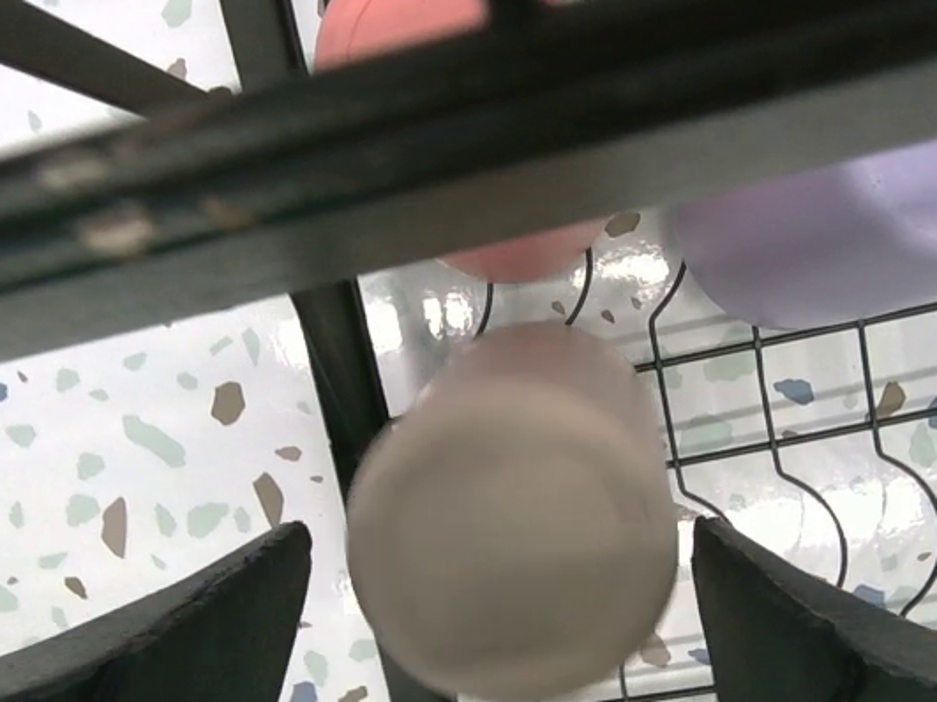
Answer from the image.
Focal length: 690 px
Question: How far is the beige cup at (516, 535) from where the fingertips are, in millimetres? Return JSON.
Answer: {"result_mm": 30}

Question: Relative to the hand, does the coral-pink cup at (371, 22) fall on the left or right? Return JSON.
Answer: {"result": "left"}

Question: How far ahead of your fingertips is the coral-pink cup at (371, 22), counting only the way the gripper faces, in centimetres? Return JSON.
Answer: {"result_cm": 6.4}

